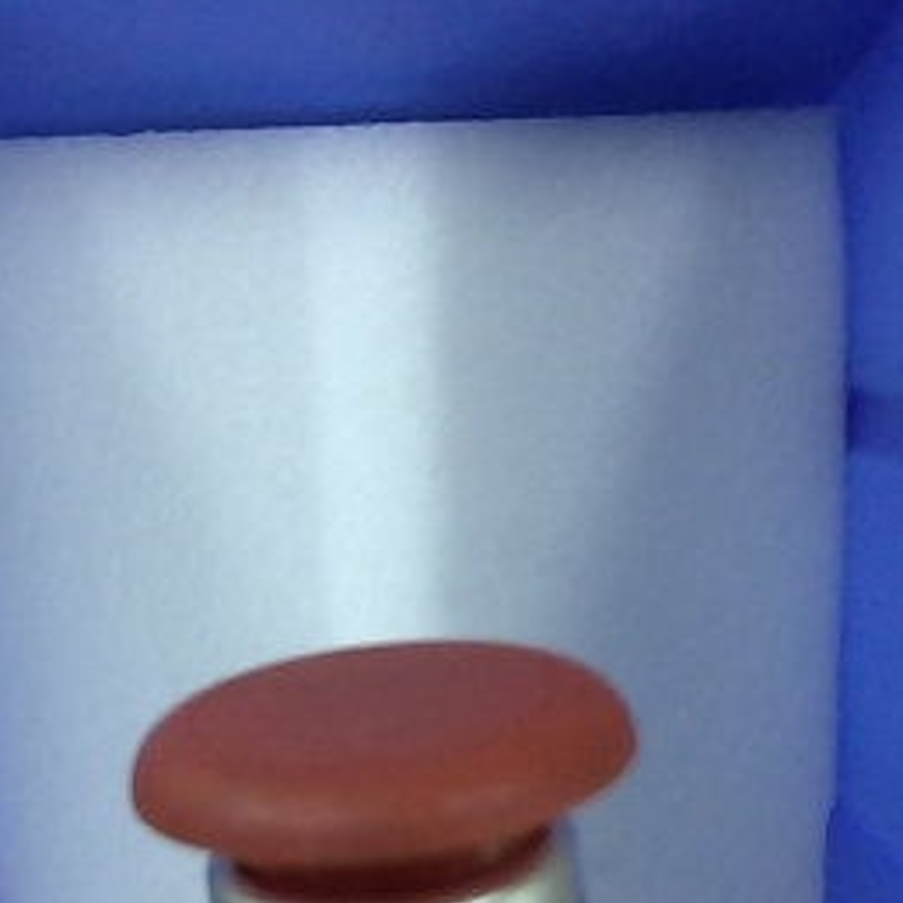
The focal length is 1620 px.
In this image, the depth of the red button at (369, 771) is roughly 5 in.
